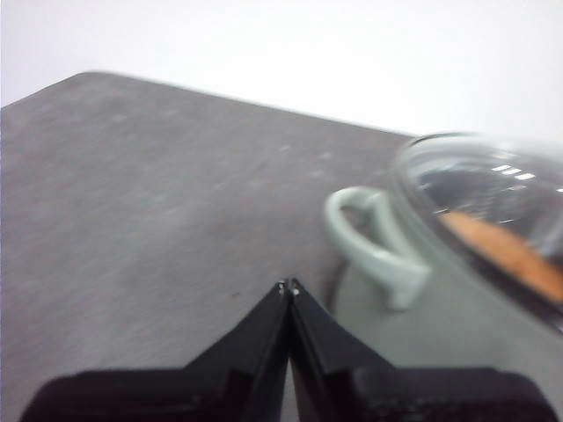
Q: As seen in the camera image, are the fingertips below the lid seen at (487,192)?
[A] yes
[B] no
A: A
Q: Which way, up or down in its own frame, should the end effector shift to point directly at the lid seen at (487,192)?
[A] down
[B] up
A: A
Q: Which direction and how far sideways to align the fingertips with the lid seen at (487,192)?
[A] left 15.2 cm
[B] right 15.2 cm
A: B
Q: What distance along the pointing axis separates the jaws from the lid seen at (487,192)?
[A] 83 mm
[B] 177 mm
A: B
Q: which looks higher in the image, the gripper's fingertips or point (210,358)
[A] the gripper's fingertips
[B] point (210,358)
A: A
